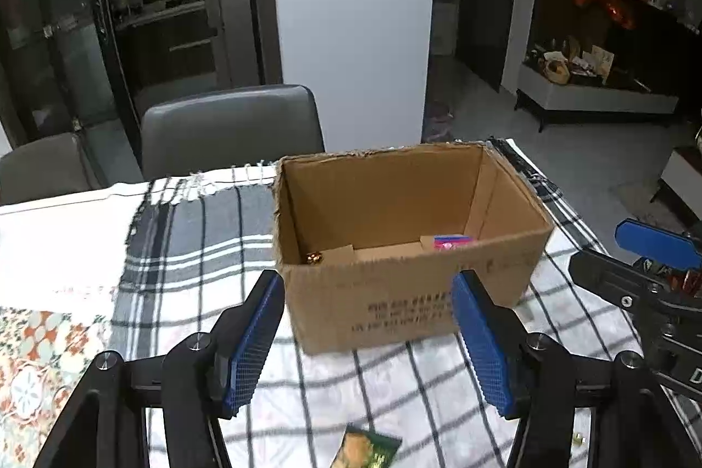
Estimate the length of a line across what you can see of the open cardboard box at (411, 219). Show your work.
Actual size ≈ 20.2 cm
Edge pixels: (405, 147), (423, 338)
Apparent size = √((423 − 405)² + (338 − 147)²) = 192 px
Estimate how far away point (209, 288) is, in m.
0.382
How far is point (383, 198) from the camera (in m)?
0.386
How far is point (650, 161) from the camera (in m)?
1.922
